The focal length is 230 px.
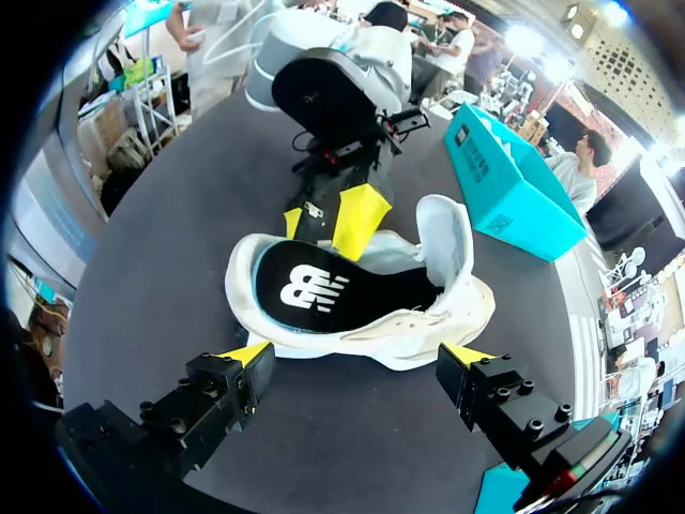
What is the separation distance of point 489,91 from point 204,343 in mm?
5130

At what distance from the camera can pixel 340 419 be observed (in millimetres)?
187

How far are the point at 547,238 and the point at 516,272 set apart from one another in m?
0.122

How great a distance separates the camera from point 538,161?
1.537 ft

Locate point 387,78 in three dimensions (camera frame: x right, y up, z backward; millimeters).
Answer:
(31, 186, -170)

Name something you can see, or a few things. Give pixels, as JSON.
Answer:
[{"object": "shoe", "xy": [450, 320]}]

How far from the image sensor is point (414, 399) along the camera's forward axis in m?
0.212

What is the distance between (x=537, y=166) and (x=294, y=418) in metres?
0.812

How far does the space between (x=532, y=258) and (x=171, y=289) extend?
653 mm

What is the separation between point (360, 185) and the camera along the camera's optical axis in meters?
0.139

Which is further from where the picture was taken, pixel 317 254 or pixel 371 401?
pixel 371 401

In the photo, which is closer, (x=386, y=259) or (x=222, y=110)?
(x=386, y=259)

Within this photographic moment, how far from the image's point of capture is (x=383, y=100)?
5.98 inches

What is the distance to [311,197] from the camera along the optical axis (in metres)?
0.174

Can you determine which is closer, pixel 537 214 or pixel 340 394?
pixel 340 394

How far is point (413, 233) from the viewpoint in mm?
328

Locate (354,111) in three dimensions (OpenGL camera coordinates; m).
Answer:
(-0.002, 0.116, -0.145)

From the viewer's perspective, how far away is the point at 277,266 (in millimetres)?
133
